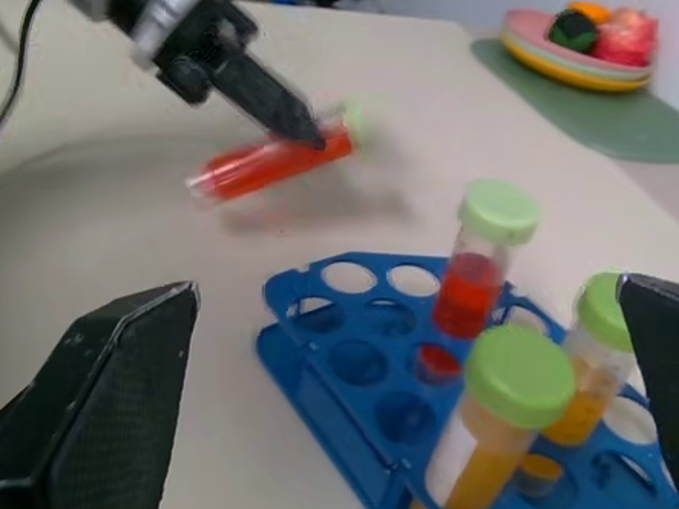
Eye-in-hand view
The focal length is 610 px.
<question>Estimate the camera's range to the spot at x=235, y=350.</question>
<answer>32.9 cm</answer>
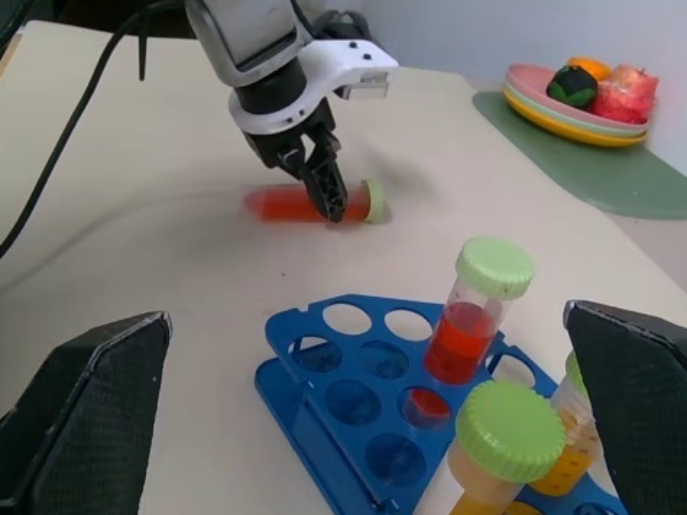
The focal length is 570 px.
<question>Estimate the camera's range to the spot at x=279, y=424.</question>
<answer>30.3 cm</answer>
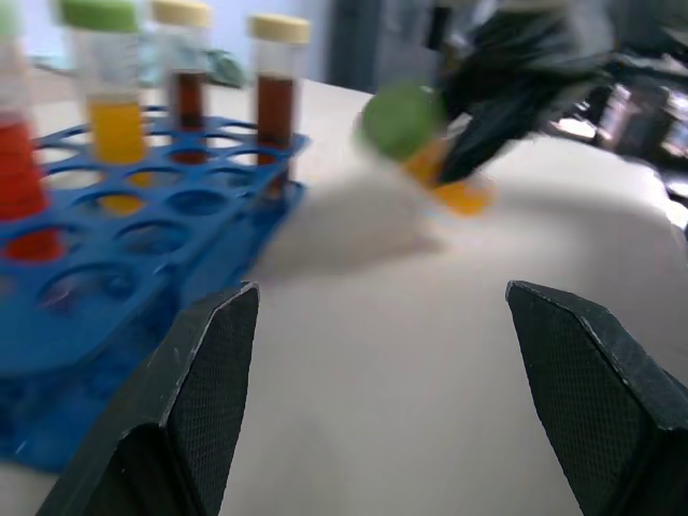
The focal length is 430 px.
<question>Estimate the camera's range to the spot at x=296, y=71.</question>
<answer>26.2 cm</answer>
